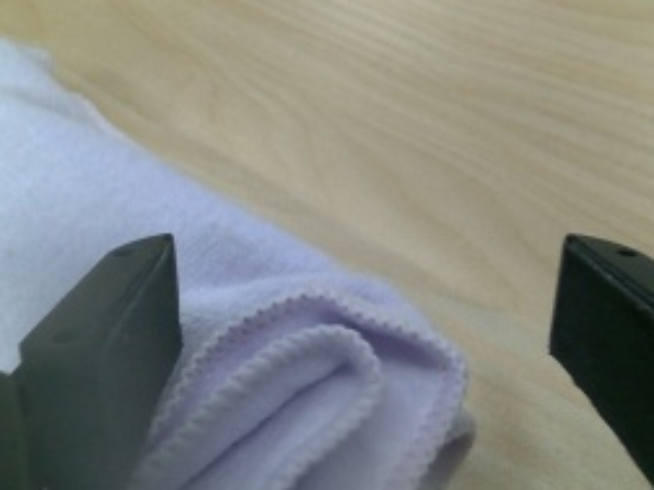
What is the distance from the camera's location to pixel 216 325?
0.092 m

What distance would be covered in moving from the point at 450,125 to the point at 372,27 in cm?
5.1

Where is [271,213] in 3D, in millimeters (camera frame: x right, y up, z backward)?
(-17, 9, -169)

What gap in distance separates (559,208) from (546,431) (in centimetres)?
6.2

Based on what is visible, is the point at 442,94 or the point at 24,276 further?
the point at 442,94

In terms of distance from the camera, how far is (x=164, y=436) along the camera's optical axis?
0.276 ft

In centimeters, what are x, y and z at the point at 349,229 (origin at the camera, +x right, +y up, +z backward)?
(0.6, 0.5, -16.3)

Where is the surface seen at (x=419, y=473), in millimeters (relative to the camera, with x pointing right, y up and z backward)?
(14, -35, -87)

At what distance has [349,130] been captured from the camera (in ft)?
0.589

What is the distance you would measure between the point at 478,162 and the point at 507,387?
67mm

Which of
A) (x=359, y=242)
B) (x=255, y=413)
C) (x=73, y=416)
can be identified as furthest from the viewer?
(x=359, y=242)

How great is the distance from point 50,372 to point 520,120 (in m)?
0.154

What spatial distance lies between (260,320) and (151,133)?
0.119 m

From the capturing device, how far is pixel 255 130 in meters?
0.183

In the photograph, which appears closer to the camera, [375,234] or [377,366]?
[377,366]

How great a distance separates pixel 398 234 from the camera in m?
0.161

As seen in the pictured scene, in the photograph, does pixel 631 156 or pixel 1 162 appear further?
pixel 631 156

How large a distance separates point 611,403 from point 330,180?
0.106 m

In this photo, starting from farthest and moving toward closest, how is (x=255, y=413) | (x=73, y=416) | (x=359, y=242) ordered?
(x=359, y=242) > (x=255, y=413) > (x=73, y=416)

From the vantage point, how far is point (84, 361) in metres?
0.062

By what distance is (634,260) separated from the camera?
8.6 centimetres

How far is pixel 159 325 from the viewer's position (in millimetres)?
82

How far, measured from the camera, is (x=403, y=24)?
0.650 ft
